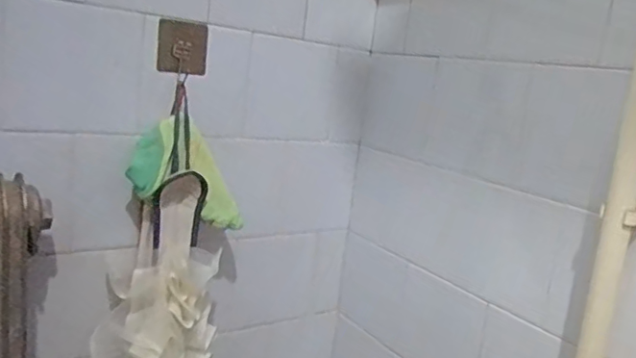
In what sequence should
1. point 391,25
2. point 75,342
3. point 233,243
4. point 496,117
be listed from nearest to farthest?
point 75,342
point 233,243
point 391,25
point 496,117

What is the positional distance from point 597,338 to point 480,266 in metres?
0.472

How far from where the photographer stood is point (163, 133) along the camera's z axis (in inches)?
26.50

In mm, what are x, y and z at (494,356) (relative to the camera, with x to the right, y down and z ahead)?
(329, 331, 1026)

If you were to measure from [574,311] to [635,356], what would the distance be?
0.071 m

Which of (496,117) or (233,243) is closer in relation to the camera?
(233,243)

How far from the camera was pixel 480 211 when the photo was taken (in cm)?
100.1

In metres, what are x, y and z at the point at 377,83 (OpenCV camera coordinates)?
(0.096, -0.156, 0.897)

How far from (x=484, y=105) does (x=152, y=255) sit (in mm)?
608

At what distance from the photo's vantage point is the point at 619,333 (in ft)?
1.788

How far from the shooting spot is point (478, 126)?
0.976 metres

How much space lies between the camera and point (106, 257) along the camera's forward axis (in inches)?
27.68

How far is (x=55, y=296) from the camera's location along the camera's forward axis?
0.678m

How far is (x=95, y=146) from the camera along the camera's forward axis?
704 millimetres

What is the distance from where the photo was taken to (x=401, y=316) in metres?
1.004

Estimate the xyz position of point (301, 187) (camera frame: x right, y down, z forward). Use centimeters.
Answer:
(-2.6, 1.3, 85.6)

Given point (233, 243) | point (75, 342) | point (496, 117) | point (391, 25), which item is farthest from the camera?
point (496, 117)

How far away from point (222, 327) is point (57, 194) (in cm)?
32.6

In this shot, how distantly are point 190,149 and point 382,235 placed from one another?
0.401m

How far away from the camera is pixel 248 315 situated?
33.91 inches

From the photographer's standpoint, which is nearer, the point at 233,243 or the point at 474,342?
the point at 233,243

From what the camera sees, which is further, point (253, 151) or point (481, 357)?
point (481, 357)

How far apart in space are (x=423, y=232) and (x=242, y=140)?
394mm
